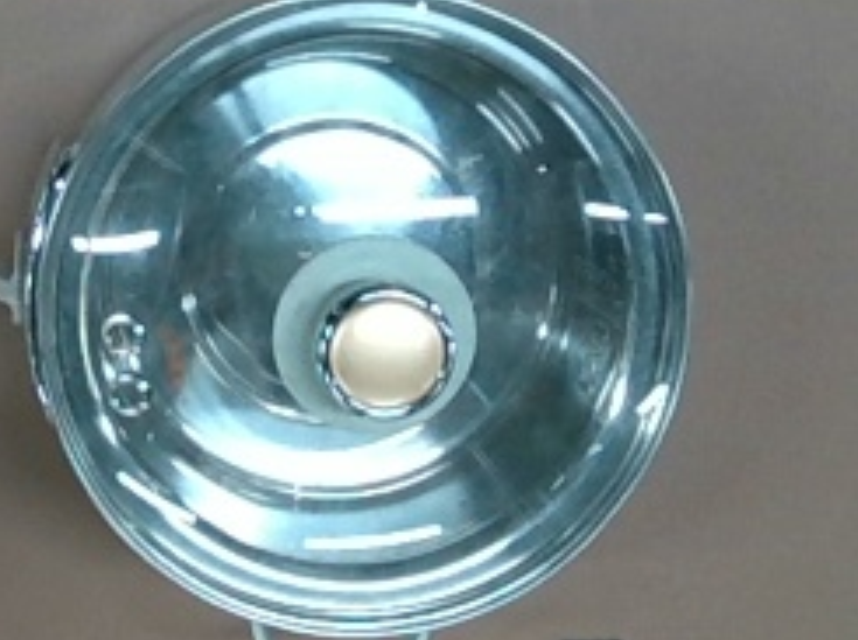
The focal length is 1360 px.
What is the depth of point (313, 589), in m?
0.52
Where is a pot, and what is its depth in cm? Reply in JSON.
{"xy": [369, 344], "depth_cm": 44.5}
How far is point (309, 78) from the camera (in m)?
0.58
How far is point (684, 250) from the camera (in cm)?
49.8
